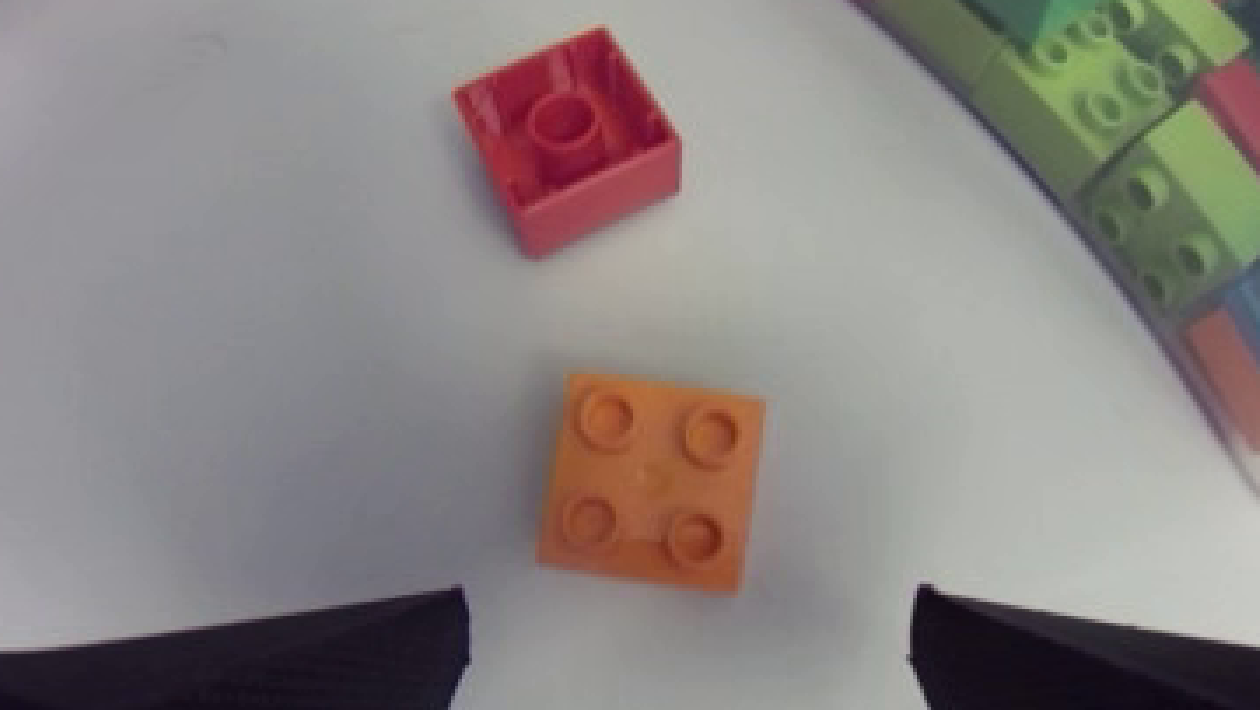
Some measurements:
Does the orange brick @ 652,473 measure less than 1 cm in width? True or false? False.
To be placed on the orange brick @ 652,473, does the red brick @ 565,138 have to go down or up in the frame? down
